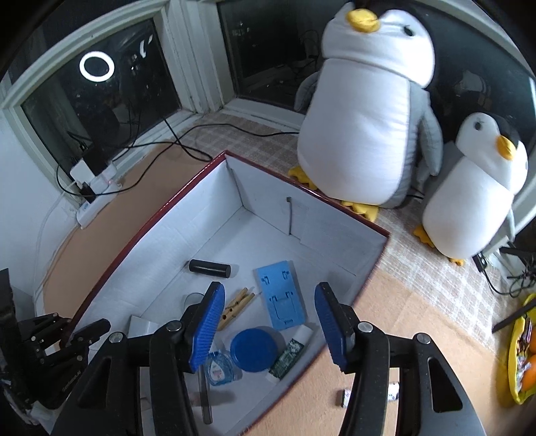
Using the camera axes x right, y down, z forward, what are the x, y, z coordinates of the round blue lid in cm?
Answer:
(-1.6, 12.1, 19.0)
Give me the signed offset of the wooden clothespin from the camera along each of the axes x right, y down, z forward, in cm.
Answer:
(-3.7, 8.3, 21.7)
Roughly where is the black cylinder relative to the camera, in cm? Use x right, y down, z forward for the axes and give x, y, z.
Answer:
(-7.2, 4.3, 24.0)
